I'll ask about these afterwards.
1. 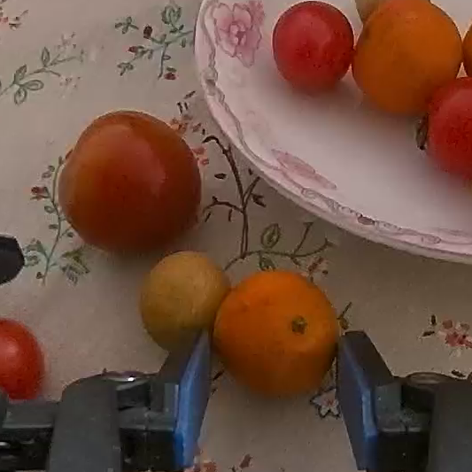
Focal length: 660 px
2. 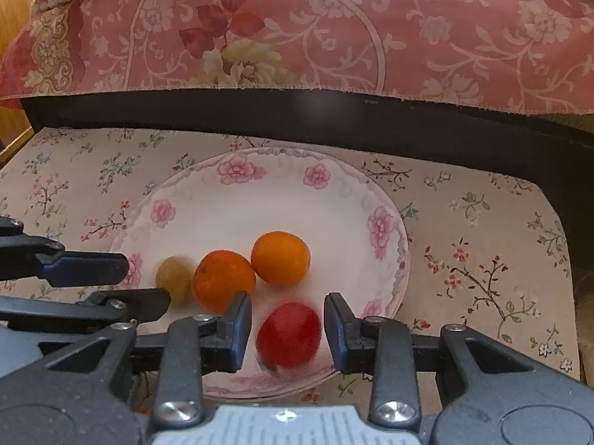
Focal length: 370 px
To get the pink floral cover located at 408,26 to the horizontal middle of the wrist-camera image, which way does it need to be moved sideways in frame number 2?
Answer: left
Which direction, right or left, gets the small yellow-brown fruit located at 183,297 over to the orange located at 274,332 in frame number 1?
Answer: right
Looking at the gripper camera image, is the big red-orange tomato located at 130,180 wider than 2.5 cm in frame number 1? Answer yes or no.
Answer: yes
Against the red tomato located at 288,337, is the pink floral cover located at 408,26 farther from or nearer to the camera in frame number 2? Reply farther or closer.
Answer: farther
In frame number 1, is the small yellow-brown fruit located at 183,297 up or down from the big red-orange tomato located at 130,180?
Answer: down
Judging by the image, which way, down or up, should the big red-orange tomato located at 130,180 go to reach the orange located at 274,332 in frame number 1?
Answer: down
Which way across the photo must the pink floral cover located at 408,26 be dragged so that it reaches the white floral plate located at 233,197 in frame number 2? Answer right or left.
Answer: left
